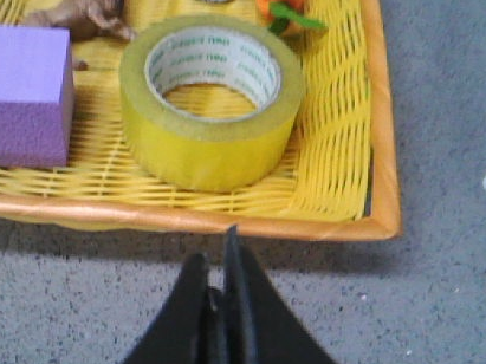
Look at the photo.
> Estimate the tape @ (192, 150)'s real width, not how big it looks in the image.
10.2 centimetres.
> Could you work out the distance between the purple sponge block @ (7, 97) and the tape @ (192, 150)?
10.1 centimetres.
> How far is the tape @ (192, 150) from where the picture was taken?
31.8 centimetres.
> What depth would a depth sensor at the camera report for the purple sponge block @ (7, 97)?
30.7 centimetres.
